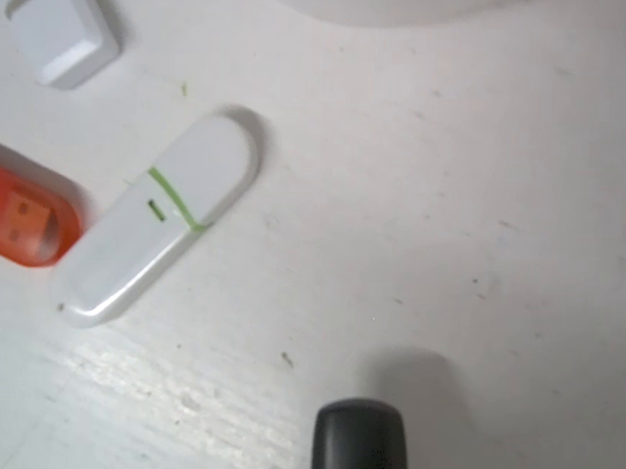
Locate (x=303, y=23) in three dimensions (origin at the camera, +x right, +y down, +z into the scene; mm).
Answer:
(-2, -42, 109)

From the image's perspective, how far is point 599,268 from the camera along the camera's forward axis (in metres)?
0.098

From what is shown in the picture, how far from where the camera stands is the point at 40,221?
0.376 ft

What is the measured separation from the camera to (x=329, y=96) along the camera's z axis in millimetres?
108

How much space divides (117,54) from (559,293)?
110mm

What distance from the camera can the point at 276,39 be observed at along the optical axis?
0.361 feet

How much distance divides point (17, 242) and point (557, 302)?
120 millimetres

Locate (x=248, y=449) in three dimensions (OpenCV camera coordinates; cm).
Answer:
(-1.5, 4.8, 11.3)

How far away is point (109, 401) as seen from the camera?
11.9cm

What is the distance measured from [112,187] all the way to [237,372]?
0.164 feet

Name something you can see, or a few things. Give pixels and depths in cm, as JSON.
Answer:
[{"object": "green-lined white drive", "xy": [163, 221], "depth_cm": 11.0}]

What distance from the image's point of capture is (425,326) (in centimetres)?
10.5

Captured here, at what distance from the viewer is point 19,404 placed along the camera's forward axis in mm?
123

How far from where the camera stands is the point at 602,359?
98 mm

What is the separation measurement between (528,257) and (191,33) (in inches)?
3.43
